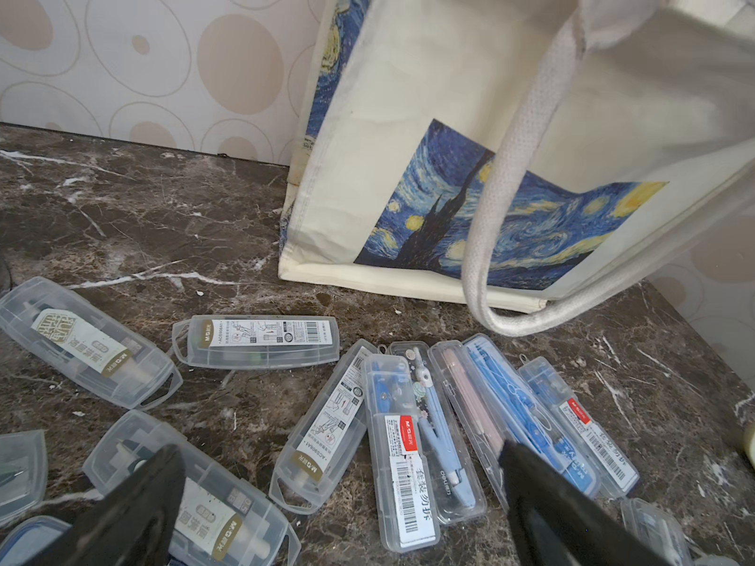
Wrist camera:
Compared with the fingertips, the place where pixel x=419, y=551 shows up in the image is lower.
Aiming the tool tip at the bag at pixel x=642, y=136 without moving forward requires 0.186 meters to the right and 0.075 meters up.
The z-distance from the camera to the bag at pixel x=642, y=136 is 0.195 meters.
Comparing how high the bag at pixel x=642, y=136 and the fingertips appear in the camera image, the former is higher.
